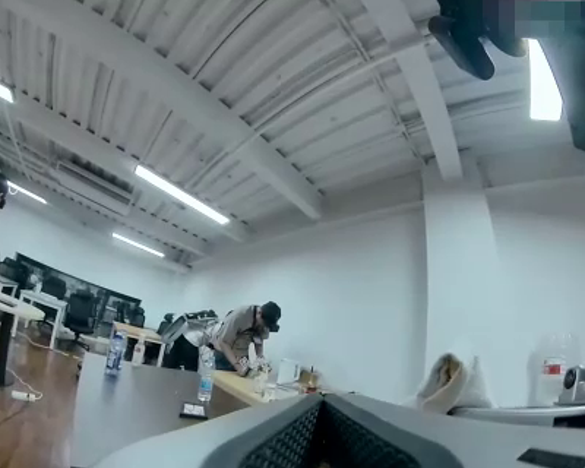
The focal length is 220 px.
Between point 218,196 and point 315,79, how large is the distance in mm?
2390

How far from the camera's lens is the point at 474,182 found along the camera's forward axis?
1.694 metres

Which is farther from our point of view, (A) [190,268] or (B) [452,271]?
(A) [190,268]

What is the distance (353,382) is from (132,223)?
16.169 ft

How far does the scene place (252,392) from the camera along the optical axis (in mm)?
1233

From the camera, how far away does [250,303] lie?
10.782 ft

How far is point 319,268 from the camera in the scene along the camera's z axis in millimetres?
2689

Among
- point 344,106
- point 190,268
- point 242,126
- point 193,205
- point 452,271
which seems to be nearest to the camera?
point 452,271

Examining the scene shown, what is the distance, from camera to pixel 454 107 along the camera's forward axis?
5.251 feet

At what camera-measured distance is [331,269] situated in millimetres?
2557

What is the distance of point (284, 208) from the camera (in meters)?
3.591

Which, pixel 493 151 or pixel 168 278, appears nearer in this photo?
pixel 493 151

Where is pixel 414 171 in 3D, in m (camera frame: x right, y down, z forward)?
(1.378, -0.774, 2.345)

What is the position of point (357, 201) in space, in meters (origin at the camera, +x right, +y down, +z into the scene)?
(0.800, -0.430, 2.715)

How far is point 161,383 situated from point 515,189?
3.190 metres

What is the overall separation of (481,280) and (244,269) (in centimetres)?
341.2

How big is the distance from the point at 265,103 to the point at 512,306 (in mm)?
2795

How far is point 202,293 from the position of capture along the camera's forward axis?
4588mm

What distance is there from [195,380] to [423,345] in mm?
1799

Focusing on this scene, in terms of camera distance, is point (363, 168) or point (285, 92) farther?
point (363, 168)

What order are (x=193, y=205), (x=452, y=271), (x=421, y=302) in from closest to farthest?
(x=452, y=271), (x=421, y=302), (x=193, y=205)

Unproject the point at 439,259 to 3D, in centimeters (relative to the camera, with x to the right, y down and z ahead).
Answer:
(121.6, 17.2, 158.5)

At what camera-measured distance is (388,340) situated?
1.715 m
